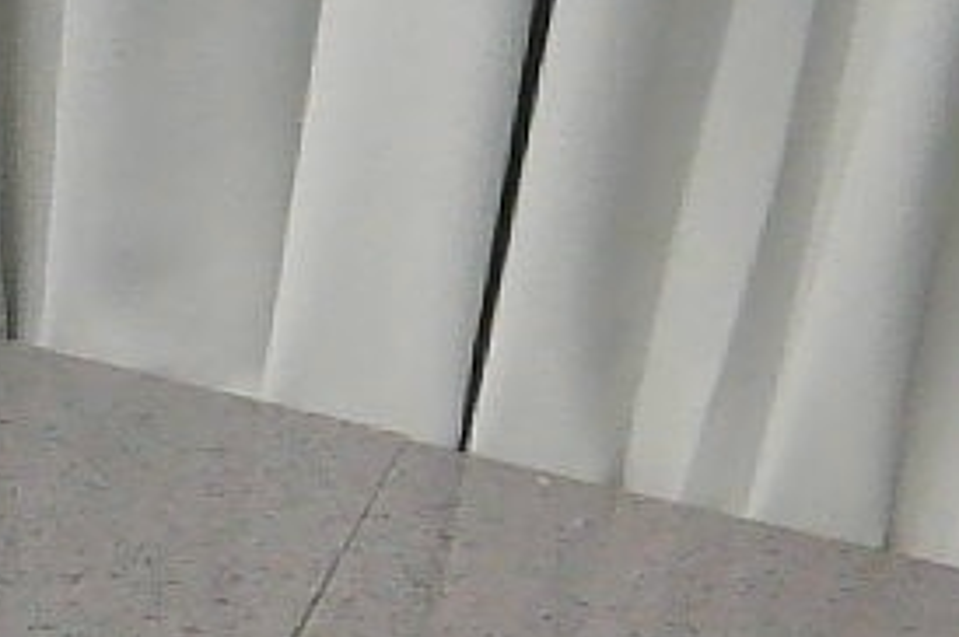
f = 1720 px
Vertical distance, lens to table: 11 inches
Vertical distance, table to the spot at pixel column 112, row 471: 0 inches
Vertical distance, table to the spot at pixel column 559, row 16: 7 inches
